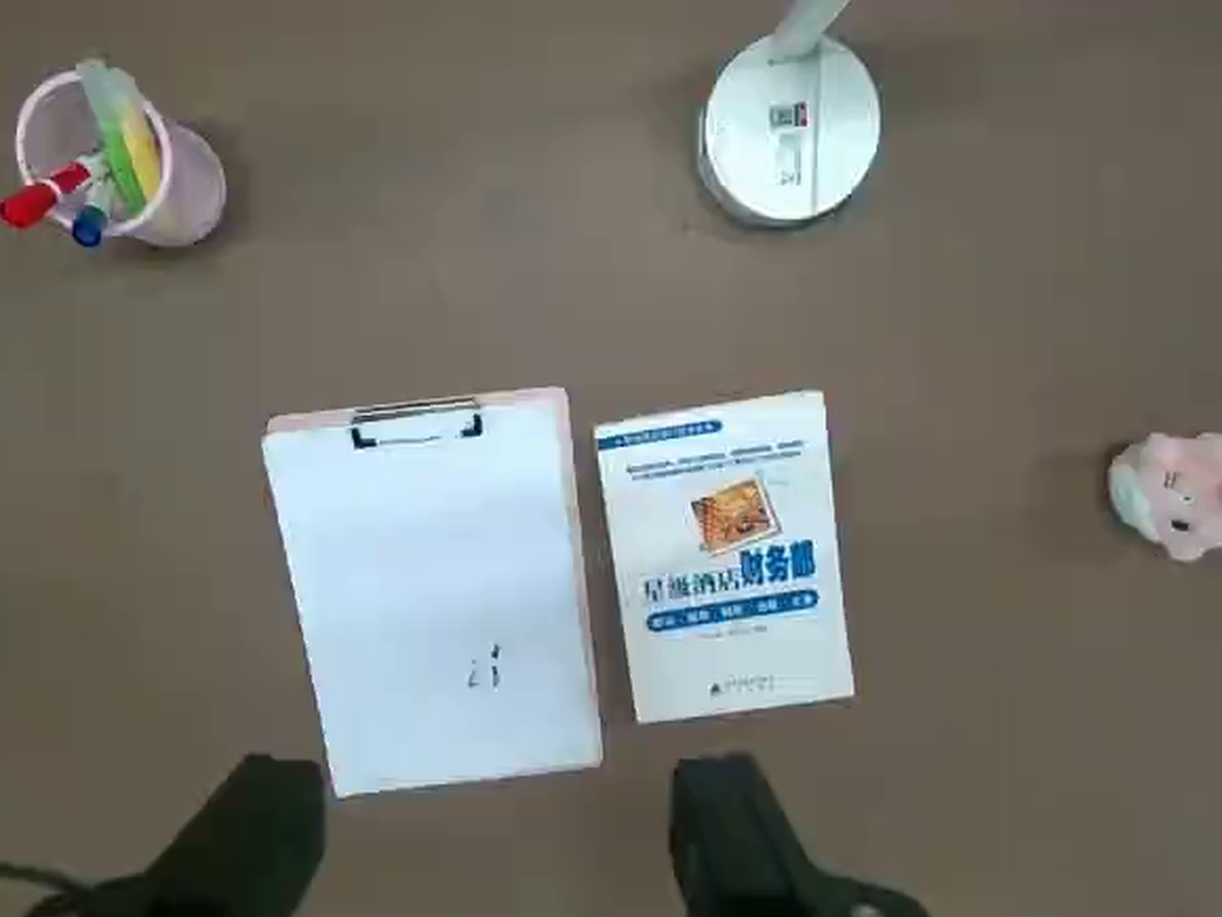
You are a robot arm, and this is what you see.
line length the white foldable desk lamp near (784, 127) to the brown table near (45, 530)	61 cm
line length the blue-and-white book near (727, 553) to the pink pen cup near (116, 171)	48 cm
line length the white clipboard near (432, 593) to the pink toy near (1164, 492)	53 cm
